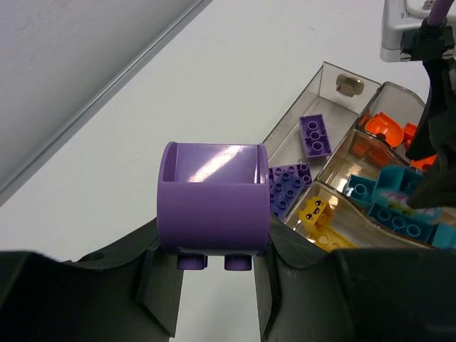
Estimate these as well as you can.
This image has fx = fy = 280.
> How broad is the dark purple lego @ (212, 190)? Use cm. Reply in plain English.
For the dark purple lego @ (212, 190), the width is 3.1 centimetres.
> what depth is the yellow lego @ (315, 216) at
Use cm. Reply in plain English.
Along the camera's viewing axis, the yellow lego @ (315, 216) is 30.0 centimetres out.
